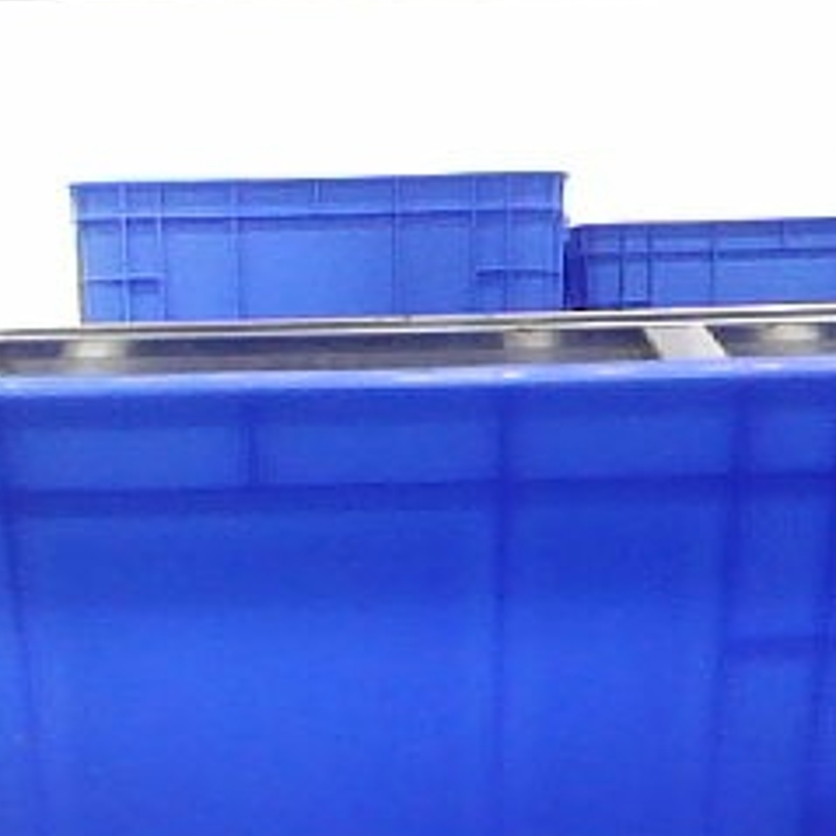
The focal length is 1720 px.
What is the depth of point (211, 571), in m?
0.490
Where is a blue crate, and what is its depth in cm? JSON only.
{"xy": [355, 243], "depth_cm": 149.1}
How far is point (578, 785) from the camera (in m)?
0.518
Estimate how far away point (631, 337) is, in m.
1.134
